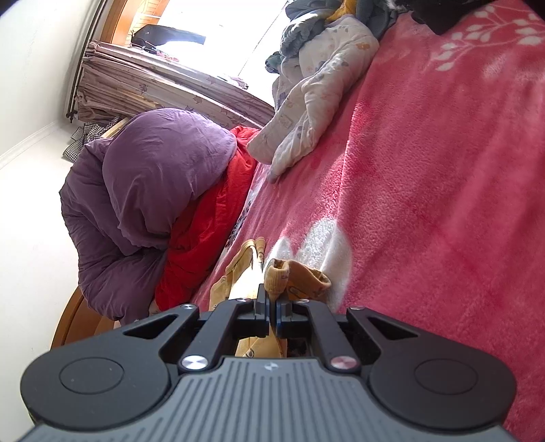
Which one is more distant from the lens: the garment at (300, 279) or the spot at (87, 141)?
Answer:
The spot at (87, 141) is farther.
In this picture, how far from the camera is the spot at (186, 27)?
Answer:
Roughly 89.7 inches.
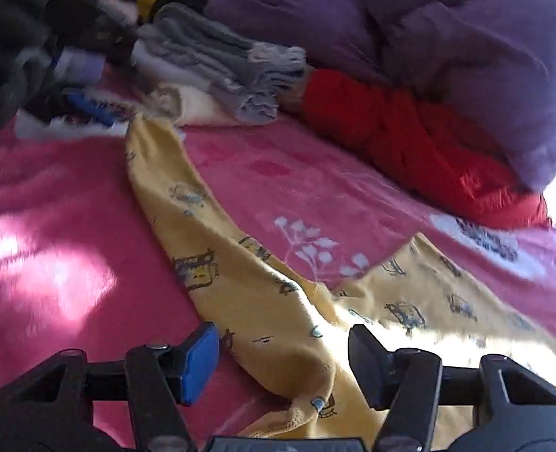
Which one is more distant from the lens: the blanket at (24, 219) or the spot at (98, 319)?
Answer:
The blanket at (24, 219) is farther.
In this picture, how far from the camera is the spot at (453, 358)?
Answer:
Roughly 10.5 inches.
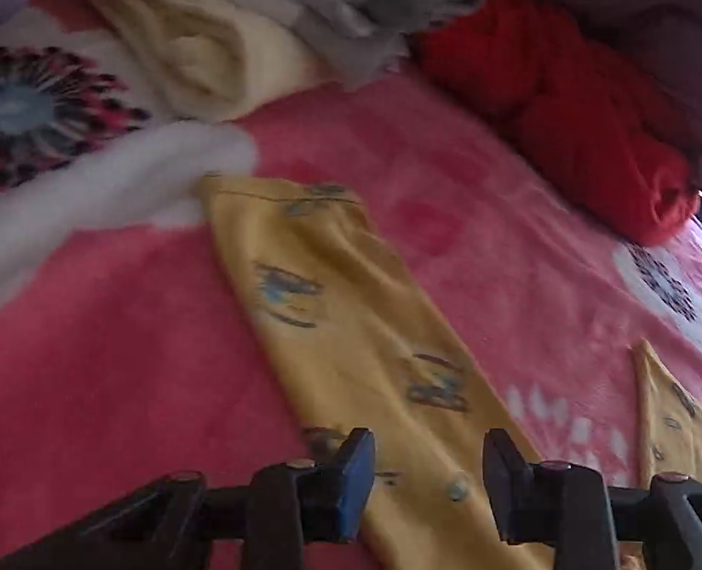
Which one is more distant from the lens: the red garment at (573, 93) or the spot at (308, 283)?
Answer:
The red garment at (573, 93) is farther.
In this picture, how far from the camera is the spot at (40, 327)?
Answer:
Roughly 5.5 inches.
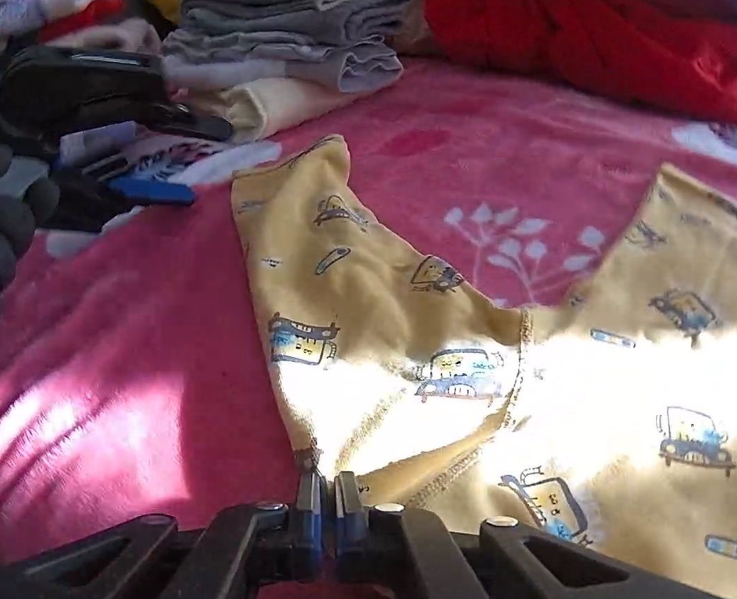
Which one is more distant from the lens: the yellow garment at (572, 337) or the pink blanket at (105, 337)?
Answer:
The pink blanket is farther.
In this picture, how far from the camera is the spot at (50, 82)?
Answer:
Roughly 7.8 inches.
